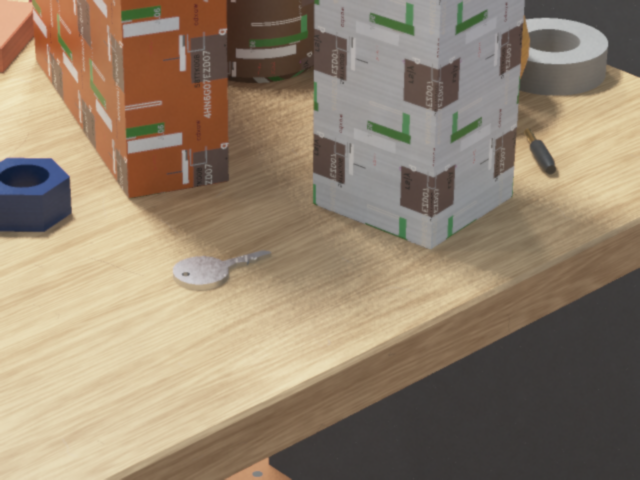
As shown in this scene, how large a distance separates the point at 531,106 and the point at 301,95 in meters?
0.125

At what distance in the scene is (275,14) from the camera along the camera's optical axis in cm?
113.6

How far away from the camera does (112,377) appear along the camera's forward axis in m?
0.901

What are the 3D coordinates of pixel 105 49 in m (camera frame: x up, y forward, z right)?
(0.093, 1.032, -0.105)

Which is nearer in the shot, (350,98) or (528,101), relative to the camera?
(350,98)

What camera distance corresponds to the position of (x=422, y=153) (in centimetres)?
97.9

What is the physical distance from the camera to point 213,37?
3.335 feet

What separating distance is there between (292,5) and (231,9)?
3.3 centimetres

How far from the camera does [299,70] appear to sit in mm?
1160

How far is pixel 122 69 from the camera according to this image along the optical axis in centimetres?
100.8

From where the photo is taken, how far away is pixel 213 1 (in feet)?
3.306

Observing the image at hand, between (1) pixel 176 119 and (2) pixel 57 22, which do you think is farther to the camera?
(2) pixel 57 22

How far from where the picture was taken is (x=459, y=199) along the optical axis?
1005 mm

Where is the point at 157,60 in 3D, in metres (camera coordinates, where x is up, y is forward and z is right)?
(0.086, 1.011, -0.078)

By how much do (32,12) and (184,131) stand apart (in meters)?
0.211

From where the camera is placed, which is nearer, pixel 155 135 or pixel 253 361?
pixel 253 361

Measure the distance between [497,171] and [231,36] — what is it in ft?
0.635

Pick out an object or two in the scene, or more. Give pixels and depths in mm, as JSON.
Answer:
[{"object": "nut", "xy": [33, 194], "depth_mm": 1002}]
